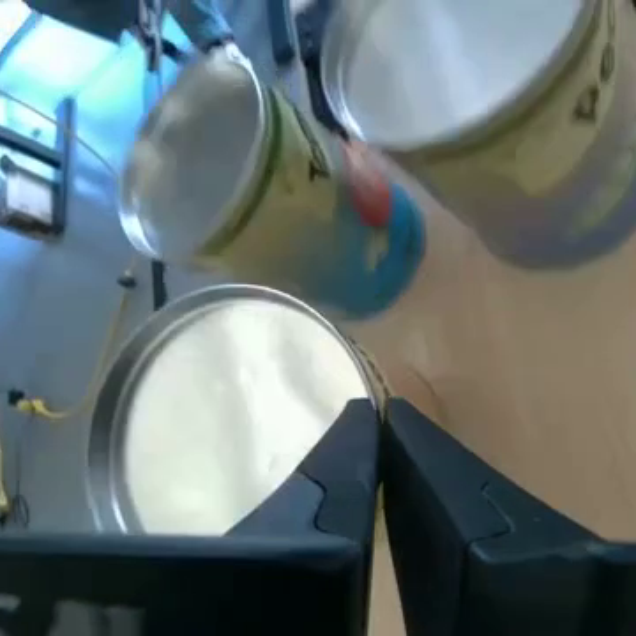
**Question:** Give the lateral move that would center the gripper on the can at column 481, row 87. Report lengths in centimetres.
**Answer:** right by 2.4

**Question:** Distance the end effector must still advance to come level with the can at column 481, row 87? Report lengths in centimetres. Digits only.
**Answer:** 3.5

